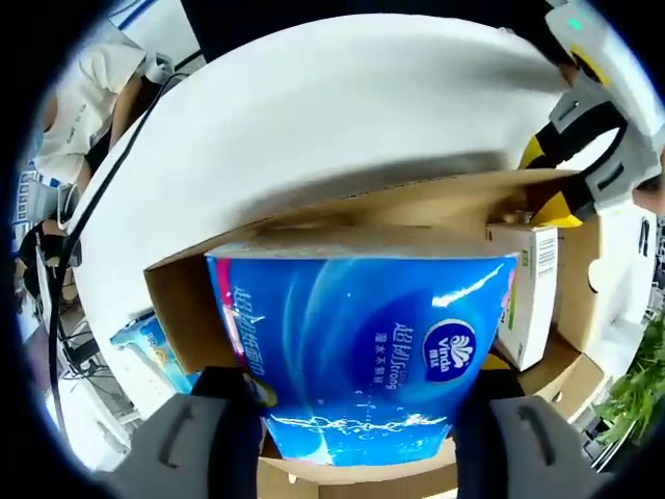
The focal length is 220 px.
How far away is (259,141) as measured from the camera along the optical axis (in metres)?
0.15

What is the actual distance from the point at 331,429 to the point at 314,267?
0.201ft

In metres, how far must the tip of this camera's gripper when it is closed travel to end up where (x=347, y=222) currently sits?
0.09

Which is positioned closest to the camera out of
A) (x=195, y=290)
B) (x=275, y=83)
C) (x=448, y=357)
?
(x=448, y=357)

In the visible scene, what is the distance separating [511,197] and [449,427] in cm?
19.2

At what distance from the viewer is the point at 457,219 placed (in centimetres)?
16.2

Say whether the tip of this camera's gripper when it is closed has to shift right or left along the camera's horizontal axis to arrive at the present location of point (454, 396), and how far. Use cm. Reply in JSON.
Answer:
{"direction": "right", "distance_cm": 2.6}

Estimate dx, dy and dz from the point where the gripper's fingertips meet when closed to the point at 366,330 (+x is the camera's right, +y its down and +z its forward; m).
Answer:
(-0.006, -0.035, -0.073)

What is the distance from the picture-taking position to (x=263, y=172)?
0.517ft

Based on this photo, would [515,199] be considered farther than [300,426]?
Yes

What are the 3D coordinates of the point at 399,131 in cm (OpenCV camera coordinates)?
(4.2, -9.8, 15.4)

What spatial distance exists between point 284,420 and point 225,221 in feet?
0.51

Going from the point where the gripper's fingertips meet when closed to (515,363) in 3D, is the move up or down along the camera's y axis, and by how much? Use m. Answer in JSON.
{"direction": "down", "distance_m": 0.036}

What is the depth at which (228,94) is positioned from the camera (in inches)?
5.66

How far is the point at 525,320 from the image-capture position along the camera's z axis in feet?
0.39

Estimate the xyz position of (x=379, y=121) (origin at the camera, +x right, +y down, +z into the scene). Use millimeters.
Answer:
(26, -106, 152)

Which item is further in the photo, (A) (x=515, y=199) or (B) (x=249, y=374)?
(A) (x=515, y=199)

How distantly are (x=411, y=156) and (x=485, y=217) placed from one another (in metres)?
0.08

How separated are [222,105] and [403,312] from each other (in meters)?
0.22

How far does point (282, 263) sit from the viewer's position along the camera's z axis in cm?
5.3

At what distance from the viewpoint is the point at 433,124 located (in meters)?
0.15

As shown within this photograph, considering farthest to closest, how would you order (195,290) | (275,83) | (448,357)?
(275,83), (195,290), (448,357)

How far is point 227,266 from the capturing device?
0.06 metres

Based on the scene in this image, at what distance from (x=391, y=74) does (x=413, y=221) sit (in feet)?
0.45

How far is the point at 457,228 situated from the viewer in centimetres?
16.3

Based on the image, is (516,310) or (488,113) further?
(488,113)

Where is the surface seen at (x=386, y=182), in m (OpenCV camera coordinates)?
(0.030, -0.054, 0.160)
